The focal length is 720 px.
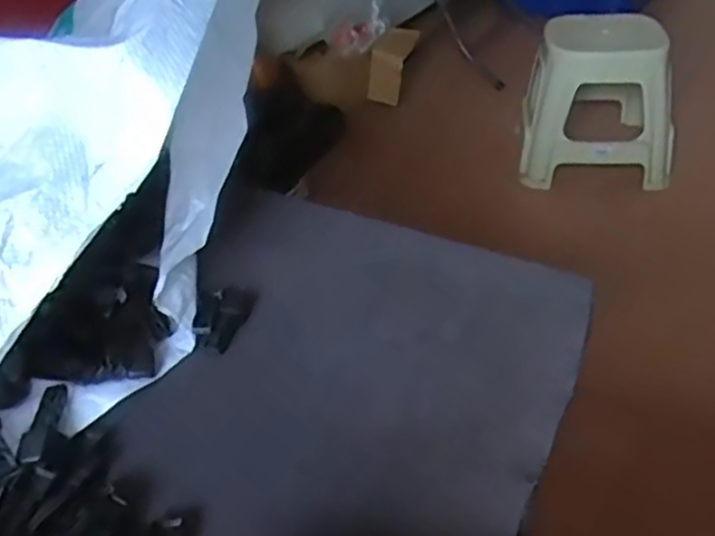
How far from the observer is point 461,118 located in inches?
70.23

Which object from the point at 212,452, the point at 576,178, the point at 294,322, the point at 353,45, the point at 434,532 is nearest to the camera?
the point at 434,532

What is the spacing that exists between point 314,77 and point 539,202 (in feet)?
2.090

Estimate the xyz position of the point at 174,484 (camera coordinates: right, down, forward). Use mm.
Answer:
(-98, 116, 386)

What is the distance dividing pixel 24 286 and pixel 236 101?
217 millimetres

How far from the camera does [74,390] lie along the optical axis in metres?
0.426

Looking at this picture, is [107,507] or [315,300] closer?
[107,507]

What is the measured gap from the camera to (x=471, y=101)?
1.823 m

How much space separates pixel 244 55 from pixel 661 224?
1307 mm

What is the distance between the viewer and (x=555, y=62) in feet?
4.824

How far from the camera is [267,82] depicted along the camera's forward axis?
61.86 inches

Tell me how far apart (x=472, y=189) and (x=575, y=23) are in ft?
1.347

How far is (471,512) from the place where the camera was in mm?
365

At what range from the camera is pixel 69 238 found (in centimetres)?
36.5

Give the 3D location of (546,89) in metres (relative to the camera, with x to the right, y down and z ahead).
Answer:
(0.391, -0.369, 1.495)

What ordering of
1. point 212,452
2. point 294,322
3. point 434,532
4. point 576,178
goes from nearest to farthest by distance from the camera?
point 434,532
point 212,452
point 294,322
point 576,178

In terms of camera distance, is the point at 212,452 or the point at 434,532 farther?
the point at 212,452

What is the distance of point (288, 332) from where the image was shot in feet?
1.587

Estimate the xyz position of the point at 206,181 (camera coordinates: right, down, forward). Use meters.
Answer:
(-0.110, -0.063, 0.528)

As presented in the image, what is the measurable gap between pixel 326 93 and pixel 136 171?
1502 mm

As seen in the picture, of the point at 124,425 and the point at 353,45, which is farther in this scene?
the point at 353,45

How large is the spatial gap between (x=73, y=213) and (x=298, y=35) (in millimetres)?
1667

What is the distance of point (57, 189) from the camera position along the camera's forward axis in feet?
1.205
